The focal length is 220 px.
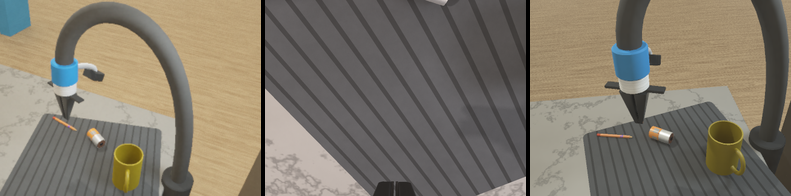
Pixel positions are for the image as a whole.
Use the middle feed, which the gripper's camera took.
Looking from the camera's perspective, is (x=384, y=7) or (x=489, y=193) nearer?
(x=384, y=7)

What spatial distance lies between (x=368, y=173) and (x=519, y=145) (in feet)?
0.702

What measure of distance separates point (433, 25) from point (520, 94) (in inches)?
5.32

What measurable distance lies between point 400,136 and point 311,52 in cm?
14.9

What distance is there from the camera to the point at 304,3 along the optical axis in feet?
0.714

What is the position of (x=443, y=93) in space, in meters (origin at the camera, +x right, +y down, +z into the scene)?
(0.057, -0.006, 0.261)

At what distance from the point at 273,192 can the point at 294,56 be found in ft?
0.752

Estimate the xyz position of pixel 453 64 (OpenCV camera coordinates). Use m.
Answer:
(0.065, -0.037, 0.244)

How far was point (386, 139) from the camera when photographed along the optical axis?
11.54 inches

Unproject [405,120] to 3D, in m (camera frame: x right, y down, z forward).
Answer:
(0.013, 0.029, 0.280)

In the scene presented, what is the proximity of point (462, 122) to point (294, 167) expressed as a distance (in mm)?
243

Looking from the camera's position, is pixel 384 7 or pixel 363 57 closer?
pixel 384 7

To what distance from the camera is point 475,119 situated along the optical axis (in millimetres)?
277

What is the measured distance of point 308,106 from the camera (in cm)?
27.2

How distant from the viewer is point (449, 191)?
1.107ft

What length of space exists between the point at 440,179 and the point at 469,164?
4.8 centimetres

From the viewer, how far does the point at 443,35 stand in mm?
230

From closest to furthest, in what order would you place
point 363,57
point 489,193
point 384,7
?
point 384,7 → point 363,57 → point 489,193

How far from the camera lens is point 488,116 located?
10.84 inches

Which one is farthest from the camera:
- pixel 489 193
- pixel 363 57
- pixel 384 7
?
pixel 489 193

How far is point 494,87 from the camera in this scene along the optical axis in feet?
0.842

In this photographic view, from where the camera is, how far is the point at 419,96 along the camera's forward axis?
264 millimetres
